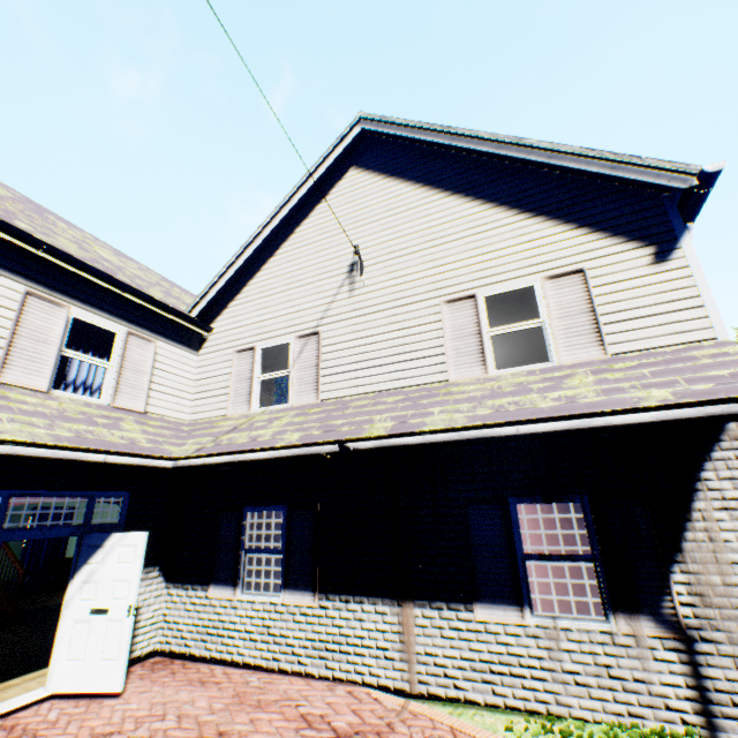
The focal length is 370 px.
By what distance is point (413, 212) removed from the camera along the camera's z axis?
7875 mm

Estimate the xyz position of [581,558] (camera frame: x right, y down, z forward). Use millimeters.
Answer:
(2863, 2552, 4965)

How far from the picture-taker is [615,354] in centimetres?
550

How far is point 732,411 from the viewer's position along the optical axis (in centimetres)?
365

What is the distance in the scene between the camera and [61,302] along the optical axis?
657 cm

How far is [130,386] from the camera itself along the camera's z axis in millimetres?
7477

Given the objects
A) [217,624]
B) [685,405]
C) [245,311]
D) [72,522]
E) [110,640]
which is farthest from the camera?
[72,522]

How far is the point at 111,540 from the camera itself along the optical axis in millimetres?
6285

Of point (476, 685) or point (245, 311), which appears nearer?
point (476, 685)

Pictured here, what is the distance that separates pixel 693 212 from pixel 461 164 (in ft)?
13.6

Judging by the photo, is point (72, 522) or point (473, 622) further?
point (72, 522)

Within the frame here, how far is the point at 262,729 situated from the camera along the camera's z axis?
15.0 feet

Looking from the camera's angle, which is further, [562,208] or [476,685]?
[562,208]

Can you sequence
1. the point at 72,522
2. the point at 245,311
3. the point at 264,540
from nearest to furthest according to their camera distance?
the point at 245,311
the point at 264,540
the point at 72,522

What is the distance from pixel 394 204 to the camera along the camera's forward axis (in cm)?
816

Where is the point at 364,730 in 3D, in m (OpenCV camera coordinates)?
(-0.05, 4.37, 4.46)

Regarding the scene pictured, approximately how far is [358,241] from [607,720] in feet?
28.2

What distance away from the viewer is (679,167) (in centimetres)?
545

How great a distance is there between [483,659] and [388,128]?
396 inches

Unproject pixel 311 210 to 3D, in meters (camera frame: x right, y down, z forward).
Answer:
(-1.43, -3.96, 9.22)

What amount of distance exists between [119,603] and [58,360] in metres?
4.22

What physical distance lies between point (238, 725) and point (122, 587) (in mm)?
2879

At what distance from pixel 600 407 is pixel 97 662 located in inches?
320
